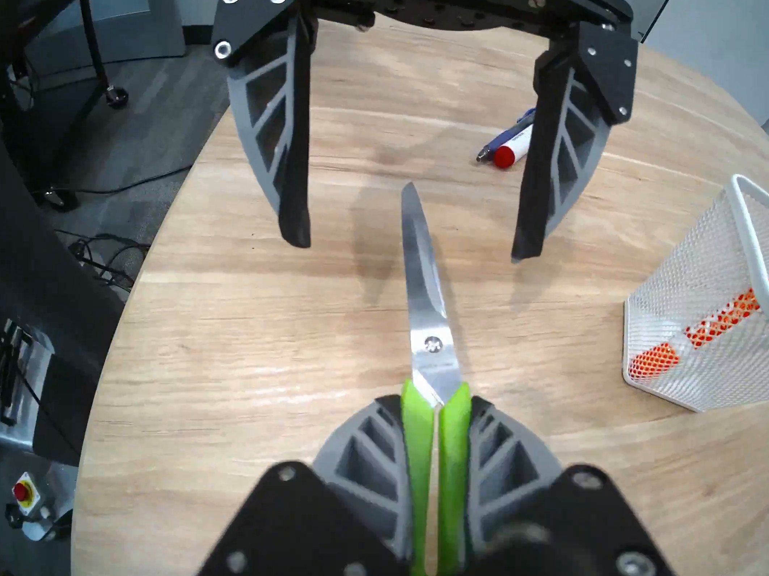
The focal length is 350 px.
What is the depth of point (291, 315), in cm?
18.4
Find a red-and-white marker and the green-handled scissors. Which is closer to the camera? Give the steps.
Red-and-white marker: pixel (515, 149), depth ≈ 27.8 cm
Green-handled scissors: pixel (435, 385), depth ≈ 12.1 cm
Compare the depths: 12.1 < 27.8
Closer to the camera: green-handled scissors
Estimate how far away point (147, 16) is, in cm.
118.7
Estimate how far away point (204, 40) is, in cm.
149.6
